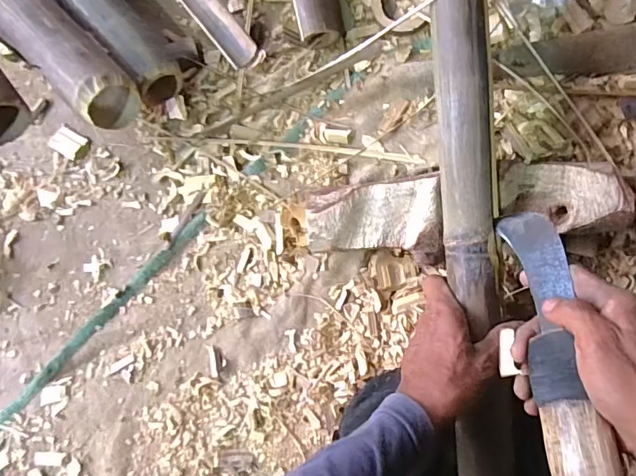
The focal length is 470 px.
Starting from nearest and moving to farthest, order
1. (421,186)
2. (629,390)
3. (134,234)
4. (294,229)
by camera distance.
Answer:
1. (629,390)
2. (421,186)
3. (294,229)
4. (134,234)

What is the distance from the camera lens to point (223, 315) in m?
0.569

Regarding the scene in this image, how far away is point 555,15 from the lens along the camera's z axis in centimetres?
48.8

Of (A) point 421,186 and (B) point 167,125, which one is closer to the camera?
(A) point 421,186

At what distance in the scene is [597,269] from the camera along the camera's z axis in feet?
1.563

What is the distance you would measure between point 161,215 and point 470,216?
14.44 inches

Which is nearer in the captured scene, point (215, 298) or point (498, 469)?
point (498, 469)

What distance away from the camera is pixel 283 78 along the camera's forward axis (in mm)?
569

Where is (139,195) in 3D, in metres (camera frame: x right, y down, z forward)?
(-0.209, -0.053, 0.602)

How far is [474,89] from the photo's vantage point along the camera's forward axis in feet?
1.367

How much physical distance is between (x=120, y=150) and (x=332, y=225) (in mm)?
301

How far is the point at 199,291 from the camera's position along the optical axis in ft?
1.889

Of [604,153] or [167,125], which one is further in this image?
[167,125]

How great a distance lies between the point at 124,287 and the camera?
594mm

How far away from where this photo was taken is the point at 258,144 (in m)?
0.567

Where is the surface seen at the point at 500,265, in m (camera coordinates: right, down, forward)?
(0.173, 0.026, 0.427)

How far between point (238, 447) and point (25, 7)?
51.1cm

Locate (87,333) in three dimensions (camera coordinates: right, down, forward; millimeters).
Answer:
(-258, 108, 594)

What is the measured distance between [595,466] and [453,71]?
33.3cm

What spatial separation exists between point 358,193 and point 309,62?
187mm

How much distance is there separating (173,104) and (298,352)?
33.1cm

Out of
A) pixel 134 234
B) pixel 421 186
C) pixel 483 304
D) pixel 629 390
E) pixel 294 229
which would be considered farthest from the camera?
pixel 134 234

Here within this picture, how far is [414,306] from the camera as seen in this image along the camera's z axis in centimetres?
50.5
